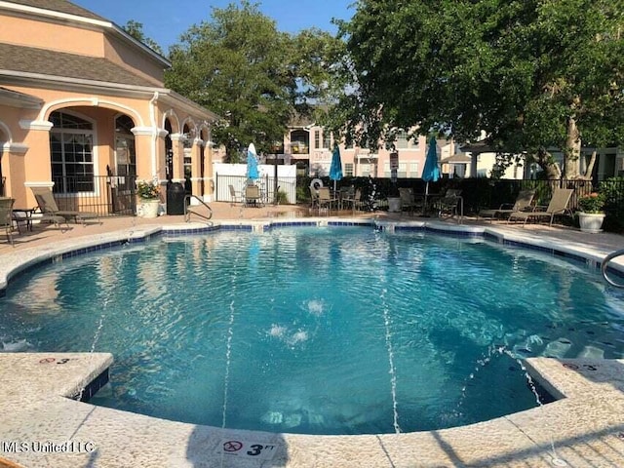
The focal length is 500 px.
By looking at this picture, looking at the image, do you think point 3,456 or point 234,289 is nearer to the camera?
point 3,456

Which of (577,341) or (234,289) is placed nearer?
(577,341)

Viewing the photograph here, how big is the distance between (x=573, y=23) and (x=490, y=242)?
5631 millimetres

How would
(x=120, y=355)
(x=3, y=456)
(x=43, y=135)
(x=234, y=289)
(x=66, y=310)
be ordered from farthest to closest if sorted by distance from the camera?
(x=43, y=135) → (x=234, y=289) → (x=66, y=310) → (x=120, y=355) → (x=3, y=456)

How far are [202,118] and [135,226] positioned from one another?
1010 centimetres

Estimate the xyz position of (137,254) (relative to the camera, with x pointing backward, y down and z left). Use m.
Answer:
(-11.48, 0.48, 3.99)

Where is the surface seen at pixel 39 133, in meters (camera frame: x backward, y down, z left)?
(-14.75, -2.98, 8.04)

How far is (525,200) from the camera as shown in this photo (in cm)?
1620

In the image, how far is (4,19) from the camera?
16.7 metres

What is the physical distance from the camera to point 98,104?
15867 mm

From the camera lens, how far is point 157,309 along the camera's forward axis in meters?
7.40

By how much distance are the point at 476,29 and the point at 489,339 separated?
9485mm

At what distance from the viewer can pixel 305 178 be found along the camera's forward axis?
1045 inches

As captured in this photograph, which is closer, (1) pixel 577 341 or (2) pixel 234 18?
(1) pixel 577 341

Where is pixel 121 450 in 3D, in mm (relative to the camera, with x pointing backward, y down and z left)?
(-3039, 1319, 1159)

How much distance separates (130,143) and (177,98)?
3.28 m

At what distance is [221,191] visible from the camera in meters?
26.2

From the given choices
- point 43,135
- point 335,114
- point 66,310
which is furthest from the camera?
point 335,114

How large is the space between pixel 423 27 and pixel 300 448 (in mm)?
12328

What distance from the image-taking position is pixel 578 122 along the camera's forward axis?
1394cm

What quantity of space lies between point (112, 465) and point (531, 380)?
3.55 m

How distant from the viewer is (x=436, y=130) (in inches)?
647

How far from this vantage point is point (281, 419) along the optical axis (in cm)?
432
